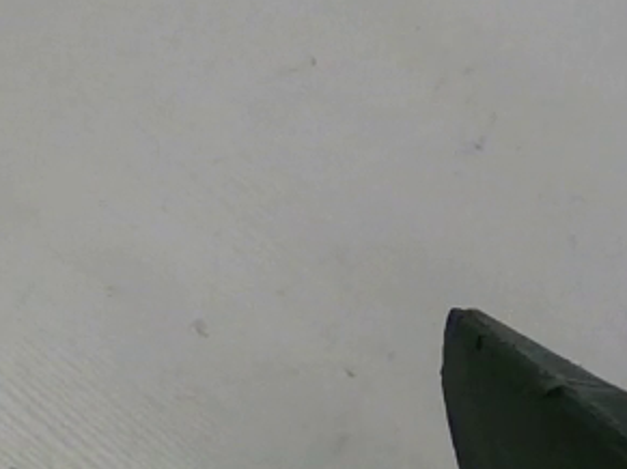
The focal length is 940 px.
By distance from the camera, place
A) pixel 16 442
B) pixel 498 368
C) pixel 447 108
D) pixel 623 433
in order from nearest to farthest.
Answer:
pixel 623 433
pixel 498 368
pixel 16 442
pixel 447 108

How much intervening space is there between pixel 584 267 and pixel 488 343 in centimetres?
37.6

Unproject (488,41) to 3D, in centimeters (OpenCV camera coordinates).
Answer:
(9.3, -10.5, 51.9)

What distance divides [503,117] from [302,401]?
7.67 inches

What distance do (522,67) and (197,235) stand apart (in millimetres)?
216

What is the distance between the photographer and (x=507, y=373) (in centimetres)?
12.3

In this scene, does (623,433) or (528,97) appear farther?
(528,97)

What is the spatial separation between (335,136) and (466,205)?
7.5 cm

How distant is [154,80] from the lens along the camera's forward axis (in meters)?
0.44

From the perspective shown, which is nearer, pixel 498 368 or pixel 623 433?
pixel 623 433

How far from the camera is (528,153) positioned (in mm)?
503

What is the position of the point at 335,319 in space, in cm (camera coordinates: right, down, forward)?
(0.9, 3.8, 42.9)

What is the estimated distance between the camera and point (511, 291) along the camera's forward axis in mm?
469

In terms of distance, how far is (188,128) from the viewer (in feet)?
1.43

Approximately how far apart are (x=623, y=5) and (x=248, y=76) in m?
0.25

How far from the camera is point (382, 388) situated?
1.396 feet

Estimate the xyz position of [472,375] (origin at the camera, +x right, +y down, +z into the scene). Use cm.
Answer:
(2.2, 2.0, 13.7)

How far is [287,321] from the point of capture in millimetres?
420

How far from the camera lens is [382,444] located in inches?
16.39

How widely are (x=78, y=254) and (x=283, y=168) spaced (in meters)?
0.11

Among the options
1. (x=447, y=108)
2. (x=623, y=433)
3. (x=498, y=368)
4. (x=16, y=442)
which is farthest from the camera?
(x=447, y=108)

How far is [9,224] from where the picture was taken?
0.39 meters
